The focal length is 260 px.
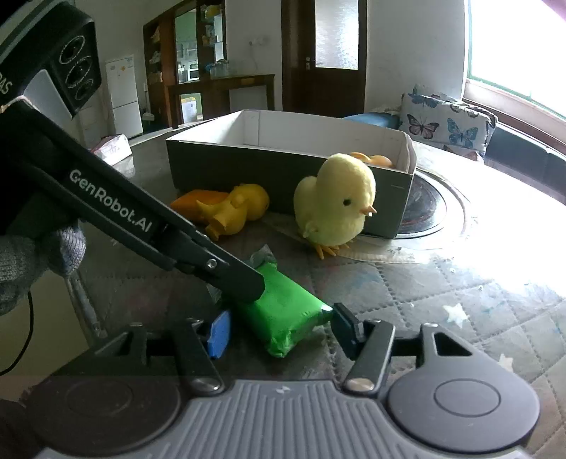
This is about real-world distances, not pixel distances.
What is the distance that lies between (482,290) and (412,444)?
21.9 cm

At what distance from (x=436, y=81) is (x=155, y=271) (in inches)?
81.93

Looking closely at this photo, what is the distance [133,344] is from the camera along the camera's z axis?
0.225 ft

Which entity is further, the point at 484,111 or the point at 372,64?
the point at 372,64

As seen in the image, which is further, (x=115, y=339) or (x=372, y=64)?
(x=372, y=64)

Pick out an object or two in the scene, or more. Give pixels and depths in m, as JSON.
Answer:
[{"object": "green packet", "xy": [283, 311], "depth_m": 0.143}, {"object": "quilted tabletop", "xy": [460, 282], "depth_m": 0.195}, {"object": "quilted table", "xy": [478, 282], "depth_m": 0.193}]

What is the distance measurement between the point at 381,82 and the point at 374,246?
6.615 ft

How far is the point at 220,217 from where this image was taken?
0.720 feet

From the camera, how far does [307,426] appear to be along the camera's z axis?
0.042 m

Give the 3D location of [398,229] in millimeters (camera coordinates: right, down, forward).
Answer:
(111, -15, 239)

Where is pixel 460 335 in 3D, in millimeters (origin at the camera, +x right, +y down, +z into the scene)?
(131, 68, 154)

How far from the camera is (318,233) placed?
8.05 inches

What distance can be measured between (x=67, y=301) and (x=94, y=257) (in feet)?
0.202

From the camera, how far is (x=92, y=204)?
0.068 m

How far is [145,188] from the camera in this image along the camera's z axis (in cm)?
34.7

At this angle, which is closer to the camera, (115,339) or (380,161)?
(115,339)

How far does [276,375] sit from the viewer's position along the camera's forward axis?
0.470 ft

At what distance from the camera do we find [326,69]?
2044 mm
